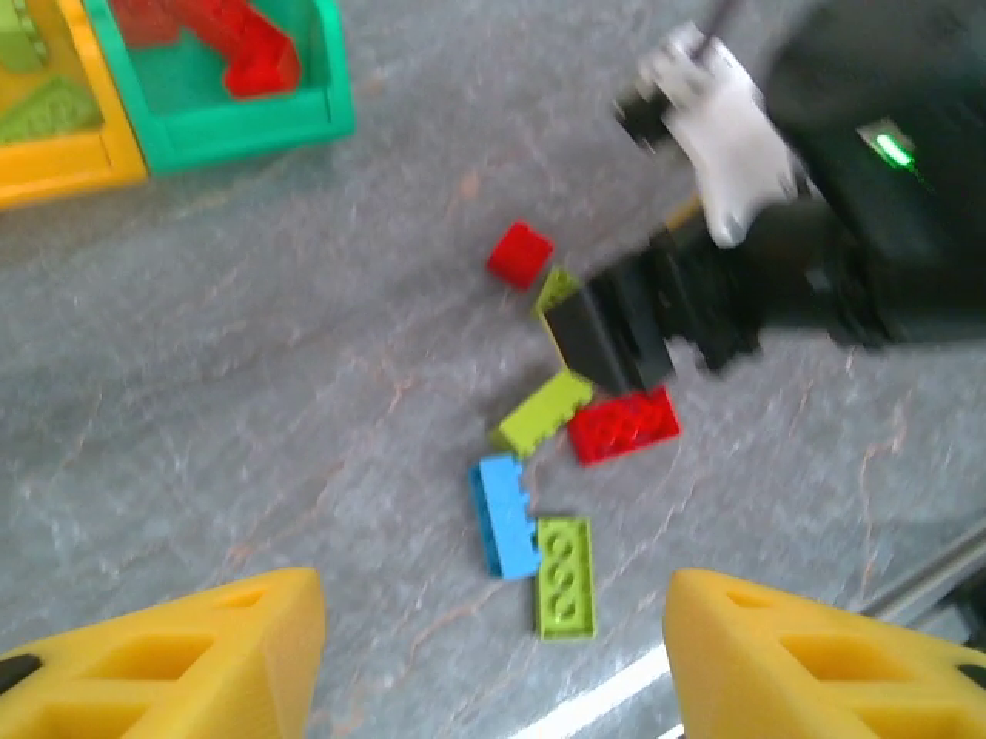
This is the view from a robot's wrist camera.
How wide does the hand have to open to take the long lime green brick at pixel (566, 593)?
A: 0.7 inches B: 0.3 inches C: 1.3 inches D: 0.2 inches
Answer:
C
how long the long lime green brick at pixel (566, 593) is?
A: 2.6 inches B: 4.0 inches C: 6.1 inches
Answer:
A
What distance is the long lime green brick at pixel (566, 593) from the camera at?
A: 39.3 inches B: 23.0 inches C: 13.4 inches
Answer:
C
